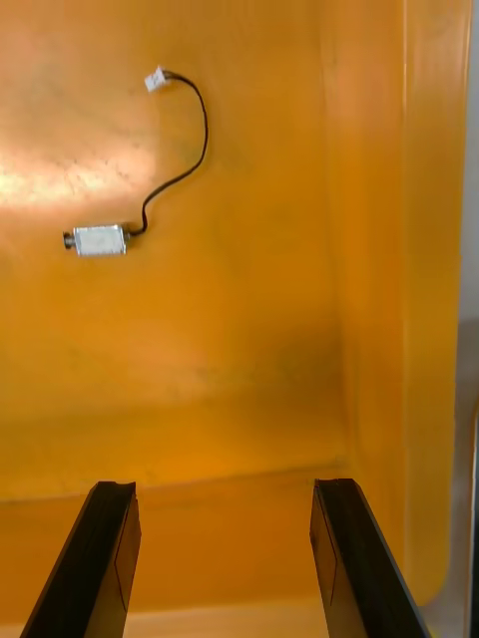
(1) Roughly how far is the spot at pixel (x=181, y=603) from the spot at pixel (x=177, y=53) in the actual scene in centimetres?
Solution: approx. 22.0 cm
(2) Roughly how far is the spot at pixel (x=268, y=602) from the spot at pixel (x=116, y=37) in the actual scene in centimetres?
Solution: approx. 22.9 cm
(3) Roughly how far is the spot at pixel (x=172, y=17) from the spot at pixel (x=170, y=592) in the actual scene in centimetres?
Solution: approx. 23.1 cm
